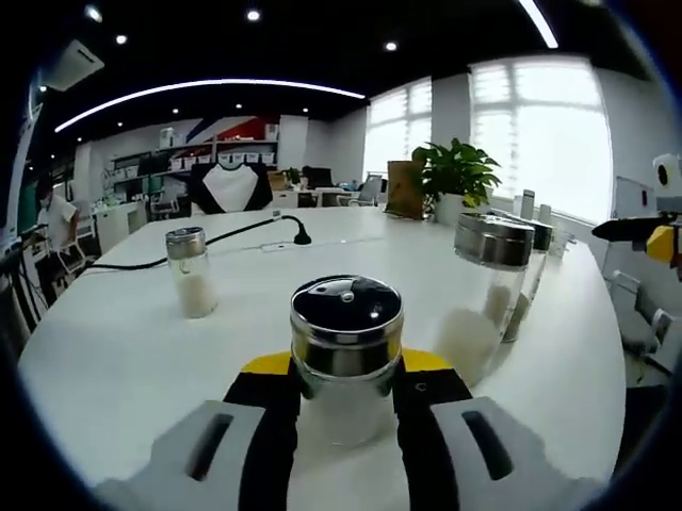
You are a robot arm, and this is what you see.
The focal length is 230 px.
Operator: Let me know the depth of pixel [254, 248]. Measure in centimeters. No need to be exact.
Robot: 42 centimeters
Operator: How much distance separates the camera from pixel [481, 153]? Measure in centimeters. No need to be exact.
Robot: 71 centimeters
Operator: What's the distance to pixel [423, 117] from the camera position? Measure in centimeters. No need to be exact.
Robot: 272 centimeters
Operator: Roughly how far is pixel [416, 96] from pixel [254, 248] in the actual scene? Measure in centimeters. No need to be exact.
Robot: 357 centimeters
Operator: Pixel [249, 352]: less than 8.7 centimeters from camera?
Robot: No
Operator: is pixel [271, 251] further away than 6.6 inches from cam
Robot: Yes
